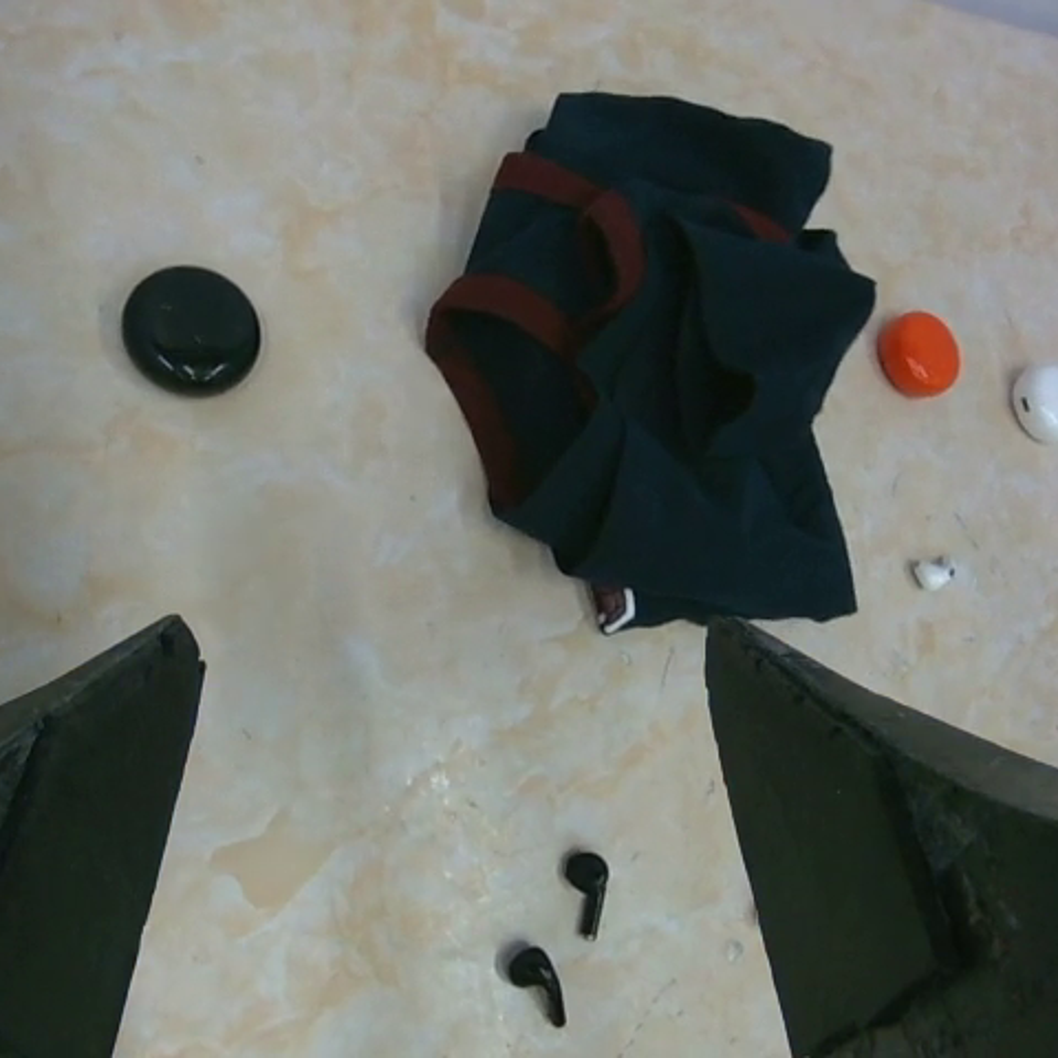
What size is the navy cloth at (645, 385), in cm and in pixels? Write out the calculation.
Actual size: about 21.8 cm
Endpoints: (633, 591), (664, 100)
Apparent size = sqrt((664 - 633)^2 + (591 - 100)^2) = 492 px
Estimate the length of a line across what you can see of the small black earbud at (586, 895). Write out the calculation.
Actual size: about 3.3 cm
Endpoints: (586, 851), (586, 937)
Apparent size = 937 - 851 = 86 px
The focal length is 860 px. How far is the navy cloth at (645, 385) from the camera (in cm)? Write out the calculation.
Depth = focal length * actual size / apparent size = 860 * 21.8 / 492 = 38.1 cm
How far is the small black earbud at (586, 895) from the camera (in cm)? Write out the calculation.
Depth = focal length * actual size / apparent size = 860 * 3.3 / 86 = 33.0 cm
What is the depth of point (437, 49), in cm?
40.6
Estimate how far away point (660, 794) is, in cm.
36.2
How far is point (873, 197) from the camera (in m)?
0.515
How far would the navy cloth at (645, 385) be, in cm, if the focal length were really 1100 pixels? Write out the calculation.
Depth = focal length * actual size / apparent size = 1100 * 21.8 / 492 = 48.7 cm
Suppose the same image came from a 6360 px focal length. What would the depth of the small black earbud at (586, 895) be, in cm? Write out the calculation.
Depth = focal length * actual size / apparent size = 6360 * 3.3 / 86 = 244.0 cm
